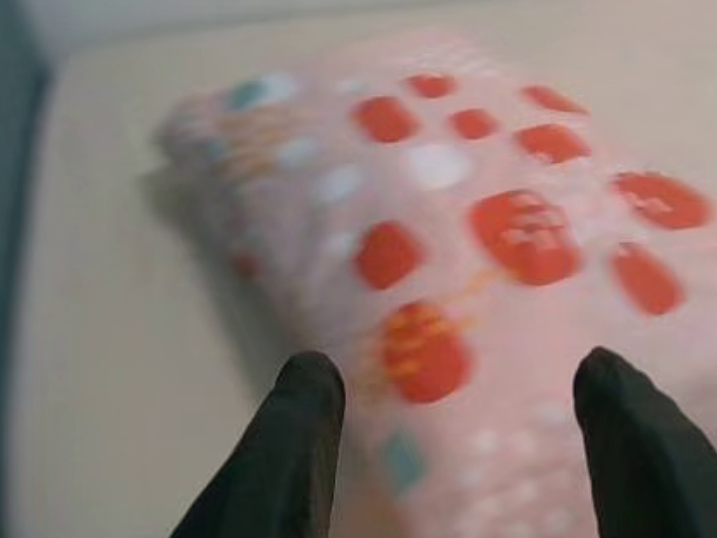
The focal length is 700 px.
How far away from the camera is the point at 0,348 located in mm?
660

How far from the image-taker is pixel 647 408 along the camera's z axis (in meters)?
0.087

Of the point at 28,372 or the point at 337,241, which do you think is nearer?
the point at 337,241

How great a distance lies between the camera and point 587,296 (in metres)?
0.443

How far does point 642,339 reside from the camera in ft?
1.394

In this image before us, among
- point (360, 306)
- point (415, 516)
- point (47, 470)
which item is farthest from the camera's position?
point (47, 470)

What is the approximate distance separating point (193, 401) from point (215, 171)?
221 mm

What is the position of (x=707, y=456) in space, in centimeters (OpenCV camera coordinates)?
(4.0, 2.2, 7.8)

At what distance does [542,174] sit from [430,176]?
3.33 inches

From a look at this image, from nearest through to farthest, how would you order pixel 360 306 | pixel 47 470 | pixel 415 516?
1. pixel 415 516
2. pixel 360 306
3. pixel 47 470

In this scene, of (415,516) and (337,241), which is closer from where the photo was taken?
(415,516)

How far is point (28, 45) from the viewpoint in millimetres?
997

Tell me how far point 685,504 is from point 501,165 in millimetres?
482

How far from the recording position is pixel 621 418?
8.6 cm

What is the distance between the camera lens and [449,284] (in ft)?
1.513

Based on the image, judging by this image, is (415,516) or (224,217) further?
(224,217)

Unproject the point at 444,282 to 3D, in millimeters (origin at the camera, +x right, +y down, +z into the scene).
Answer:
(57, 9, 463)

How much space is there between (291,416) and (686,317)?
0.412 m

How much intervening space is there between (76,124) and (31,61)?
5.38 inches

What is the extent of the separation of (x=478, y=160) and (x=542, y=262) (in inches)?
4.60

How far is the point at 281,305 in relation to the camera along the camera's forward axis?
566 mm

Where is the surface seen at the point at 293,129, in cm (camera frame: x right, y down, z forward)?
(-5.8, -12.5, 63.3)

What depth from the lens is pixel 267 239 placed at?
58.7 cm
